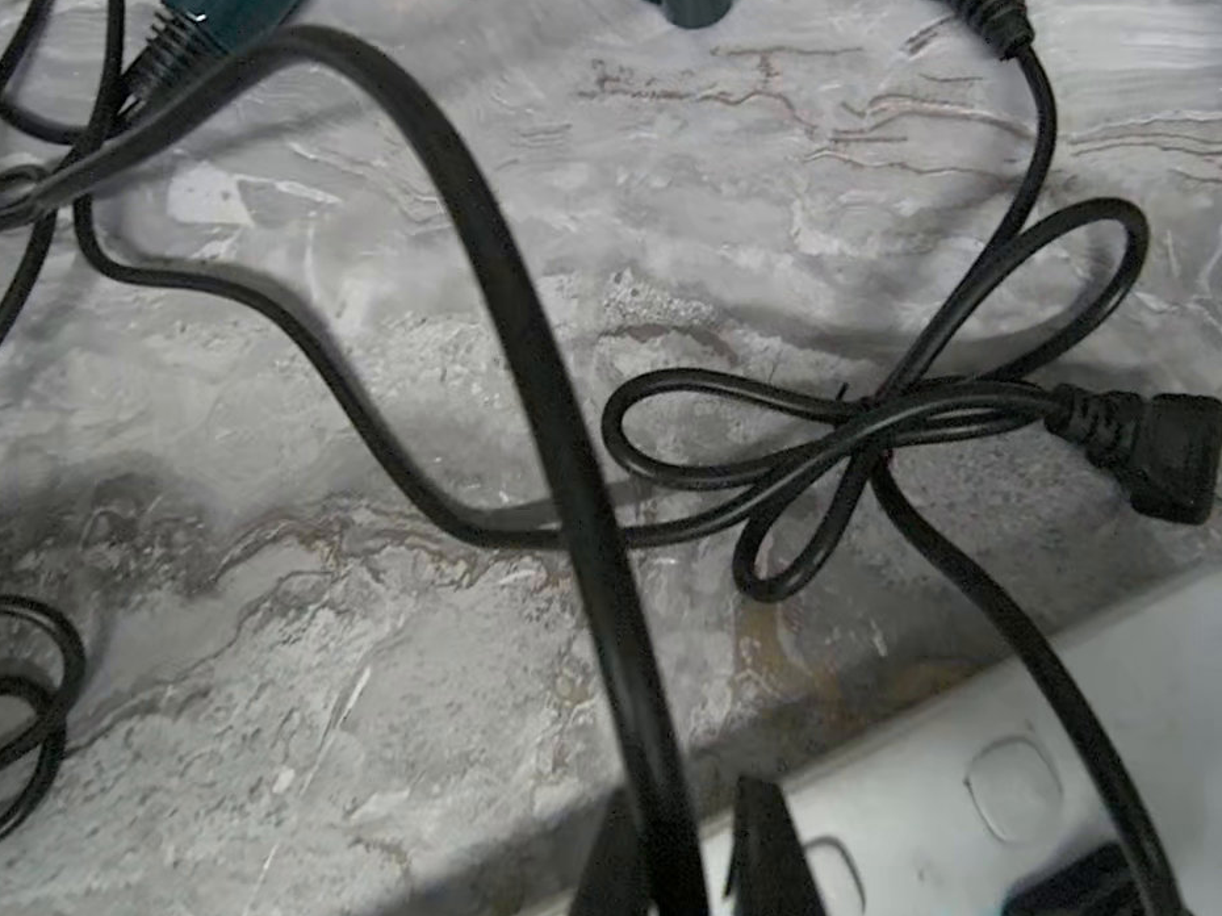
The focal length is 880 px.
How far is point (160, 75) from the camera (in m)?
0.285
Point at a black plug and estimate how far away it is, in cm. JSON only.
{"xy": [1149, 440], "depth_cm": 19.8}
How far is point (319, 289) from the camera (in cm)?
26.8
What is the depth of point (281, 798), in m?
0.217
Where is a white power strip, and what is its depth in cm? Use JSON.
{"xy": [955, 802], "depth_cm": 17.2}
